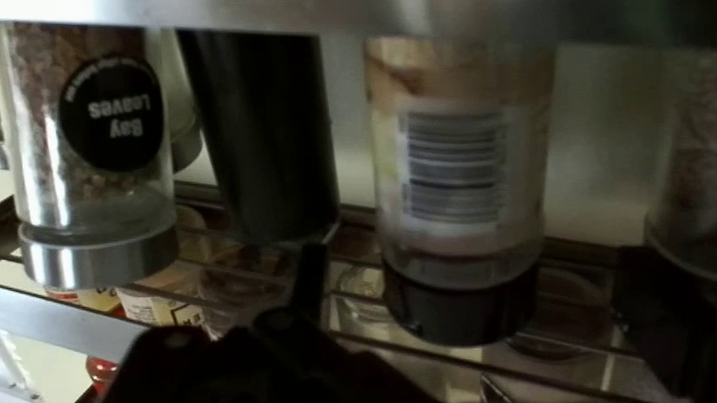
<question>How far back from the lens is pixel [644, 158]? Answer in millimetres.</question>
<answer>Pixel [644, 158] sits 189 millimetres from the camera.</answer>
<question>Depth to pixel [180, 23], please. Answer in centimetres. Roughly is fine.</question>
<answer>From where the picture was taken, pixel [180, 23] is about 12 centimetres away.</answer>
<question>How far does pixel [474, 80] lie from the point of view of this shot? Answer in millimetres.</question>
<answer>From the lens, pixel [474, 80] is about 117 millimetres away.</answer>
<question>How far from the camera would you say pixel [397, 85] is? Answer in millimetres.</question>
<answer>In camera coordinates, pixel [397, 85] has a depth of 123 millimetres.</answer>
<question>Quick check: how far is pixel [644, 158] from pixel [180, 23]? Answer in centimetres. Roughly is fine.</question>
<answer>The estimated distance from pixel [180, 23] to pixel [644, 158] is 14 centimetres.</answer>
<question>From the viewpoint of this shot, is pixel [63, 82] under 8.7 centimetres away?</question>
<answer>no</answer>
